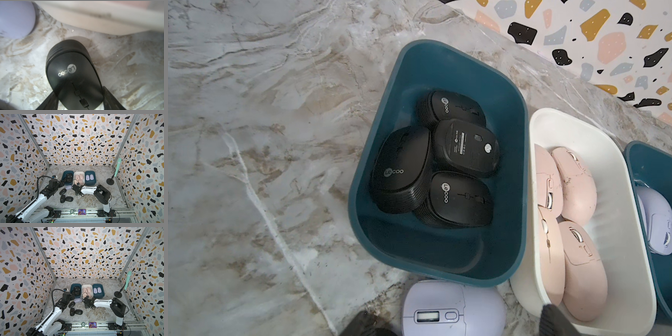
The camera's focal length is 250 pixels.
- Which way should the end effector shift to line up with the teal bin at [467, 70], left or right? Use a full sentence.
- The teal bin at [467, 70] lies to the gripper's right.
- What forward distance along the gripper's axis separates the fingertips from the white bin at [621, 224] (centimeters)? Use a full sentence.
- The forward offset of the white bin at [621, 224] from the gripper's fingertips along the tool axis is 20.9 cm.
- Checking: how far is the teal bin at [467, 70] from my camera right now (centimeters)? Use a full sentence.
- Along the camera's viewing axis, the teal bin at [467, 70] is 32.1 cm out.
